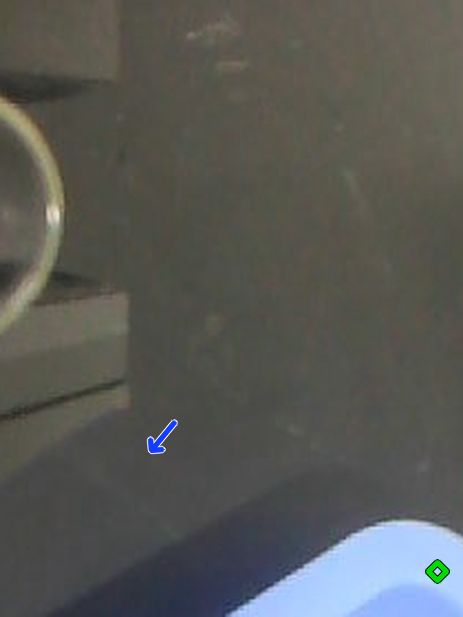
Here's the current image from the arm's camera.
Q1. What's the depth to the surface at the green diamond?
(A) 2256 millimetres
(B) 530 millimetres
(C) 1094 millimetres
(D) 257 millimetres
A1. D

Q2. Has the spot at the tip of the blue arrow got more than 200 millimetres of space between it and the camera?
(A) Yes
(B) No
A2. A

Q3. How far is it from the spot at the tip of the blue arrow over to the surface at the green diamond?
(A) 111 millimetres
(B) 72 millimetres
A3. B

